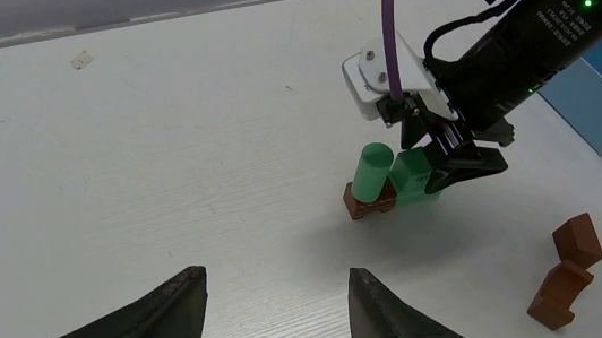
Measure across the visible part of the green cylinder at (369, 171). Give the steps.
Actual span: about 2.7 cm
Edge pixels: (358, 168), (385, 177)
Apparent span = sqrt((385 - 358)^2 + (177 - 168)^2) = 28 px
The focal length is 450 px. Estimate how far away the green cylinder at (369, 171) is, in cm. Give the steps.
Depth = focal length * actual span / apparent span = 450 * 2.7 / 28 = 43.4 cm
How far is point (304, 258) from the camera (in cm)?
44.4
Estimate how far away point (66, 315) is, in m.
0.403
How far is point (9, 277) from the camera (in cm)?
41.8
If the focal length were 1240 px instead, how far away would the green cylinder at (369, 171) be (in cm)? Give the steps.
Depth = focal length * actual span / apparent span = 1240 * 2.7 / 28 = 119.6 cm
